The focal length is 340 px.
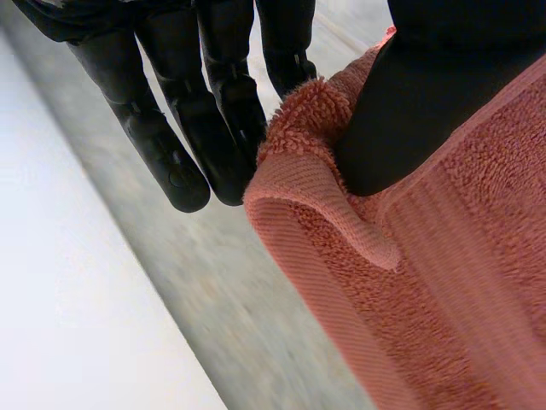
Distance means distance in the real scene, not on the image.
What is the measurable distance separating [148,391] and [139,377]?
0.025 metres

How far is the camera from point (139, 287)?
1.917ft

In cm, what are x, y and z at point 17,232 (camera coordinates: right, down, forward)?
(-47.5, 4.6, 61.4)

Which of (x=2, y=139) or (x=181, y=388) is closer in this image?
(x=181, y=388)

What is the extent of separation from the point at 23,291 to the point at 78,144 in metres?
0.320

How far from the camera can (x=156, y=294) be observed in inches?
22.62

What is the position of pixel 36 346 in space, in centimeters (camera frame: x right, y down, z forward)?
(-37.7, 22.0, 52.6)

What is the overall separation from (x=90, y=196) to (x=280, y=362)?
19.34 inches

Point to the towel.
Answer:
(444, 283)

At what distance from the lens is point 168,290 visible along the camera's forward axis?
0.567 meters

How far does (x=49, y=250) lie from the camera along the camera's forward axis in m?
0.612

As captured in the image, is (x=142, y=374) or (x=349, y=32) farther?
(x=349, y=32)

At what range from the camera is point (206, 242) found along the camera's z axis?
1.883 ft

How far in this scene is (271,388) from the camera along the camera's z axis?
0.483 m

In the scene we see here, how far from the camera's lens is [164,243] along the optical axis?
0.592 m

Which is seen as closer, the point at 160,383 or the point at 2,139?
the point at 160,383

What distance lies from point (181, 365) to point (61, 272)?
0.279 meters

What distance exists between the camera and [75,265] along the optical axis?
603 mm
